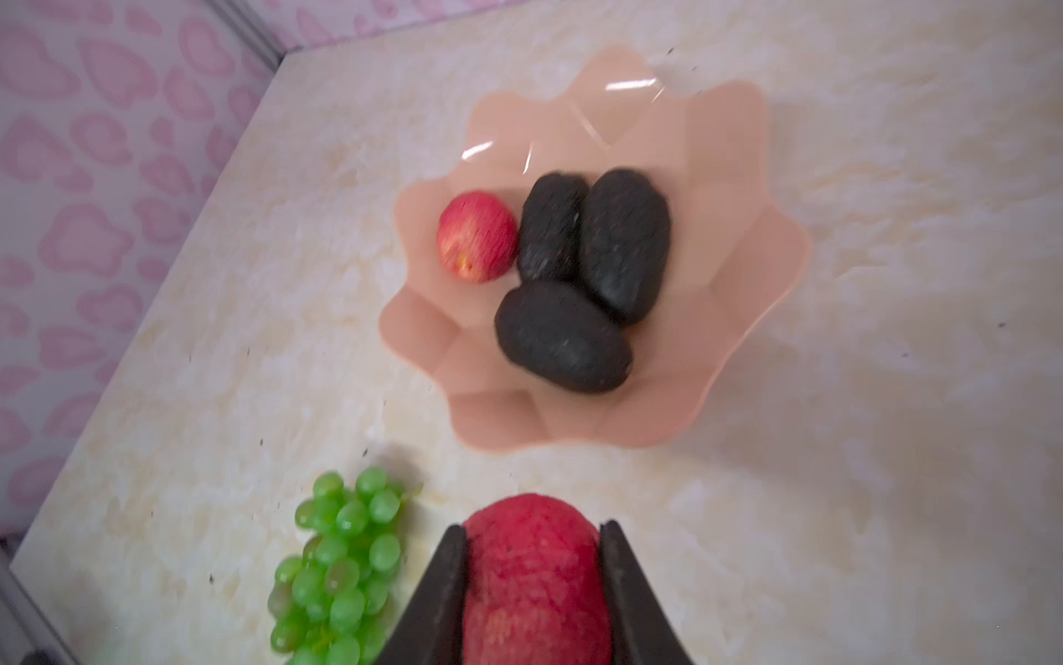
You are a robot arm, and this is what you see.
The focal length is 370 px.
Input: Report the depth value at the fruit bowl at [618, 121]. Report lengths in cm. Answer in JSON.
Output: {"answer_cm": 26.2}
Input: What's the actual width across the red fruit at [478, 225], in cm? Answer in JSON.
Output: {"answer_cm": 5.2}
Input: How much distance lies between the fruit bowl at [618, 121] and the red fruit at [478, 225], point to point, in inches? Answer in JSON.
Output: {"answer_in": 4.9}
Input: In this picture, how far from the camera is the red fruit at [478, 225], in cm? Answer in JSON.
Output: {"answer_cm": 23.9}
